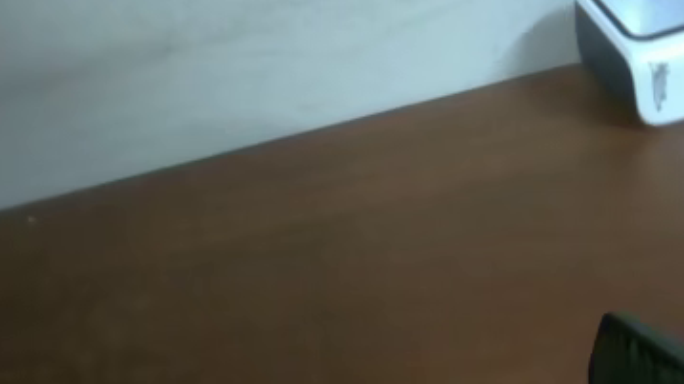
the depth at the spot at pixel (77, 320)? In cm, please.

approx. 47 centimetres

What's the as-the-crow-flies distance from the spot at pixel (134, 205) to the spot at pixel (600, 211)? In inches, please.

approx. 16 inches

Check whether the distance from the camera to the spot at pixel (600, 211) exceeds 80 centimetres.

no

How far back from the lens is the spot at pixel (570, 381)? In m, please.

approx. 0.33 metres

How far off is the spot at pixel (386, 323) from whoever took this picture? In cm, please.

approx. 39 centimetres

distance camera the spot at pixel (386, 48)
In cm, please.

approx. 59 centimetres

